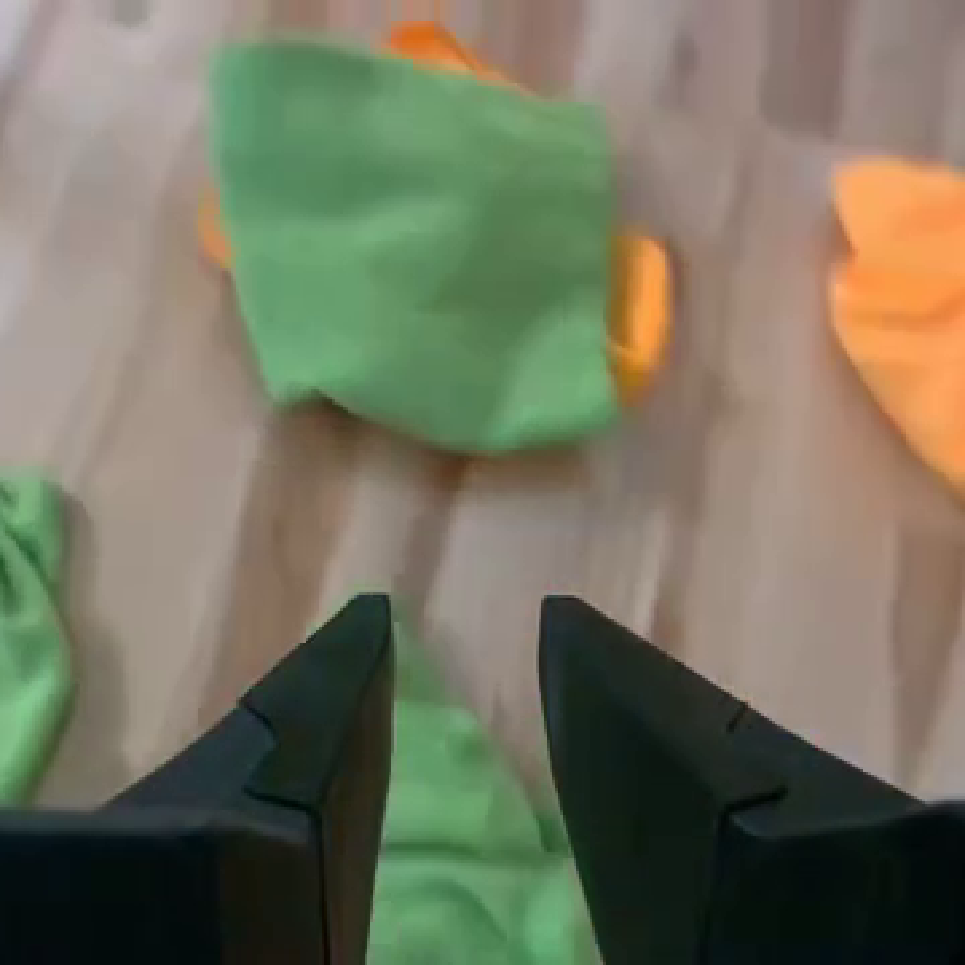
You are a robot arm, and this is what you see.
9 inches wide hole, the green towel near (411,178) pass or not Yes
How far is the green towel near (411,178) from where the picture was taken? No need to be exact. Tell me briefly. Measured from the camera, the green towel near (411,178) is 35 centimetres away.
